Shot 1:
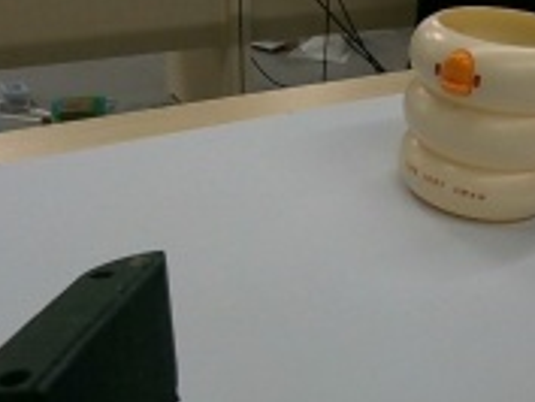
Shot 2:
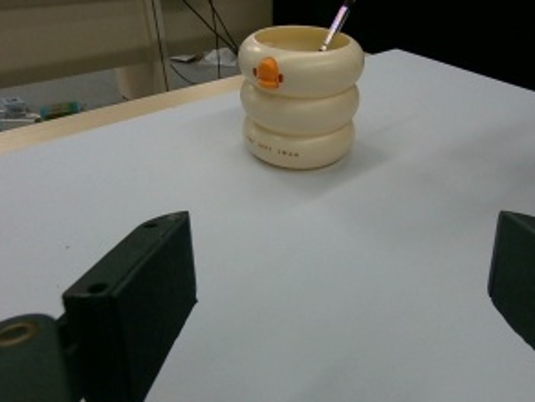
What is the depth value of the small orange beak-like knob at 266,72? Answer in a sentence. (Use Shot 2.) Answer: It's about 29.5 cm away.
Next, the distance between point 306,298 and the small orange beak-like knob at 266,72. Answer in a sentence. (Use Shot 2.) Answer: My estimate is 16.5 cm.
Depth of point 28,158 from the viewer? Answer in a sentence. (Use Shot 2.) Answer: It's roughly 36.9 cm from the lens.
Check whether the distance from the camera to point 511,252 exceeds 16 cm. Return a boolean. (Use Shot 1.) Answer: true
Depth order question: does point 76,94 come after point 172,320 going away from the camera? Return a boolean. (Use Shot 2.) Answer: true
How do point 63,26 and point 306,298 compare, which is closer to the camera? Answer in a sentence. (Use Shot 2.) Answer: The closer one is point 306,298.
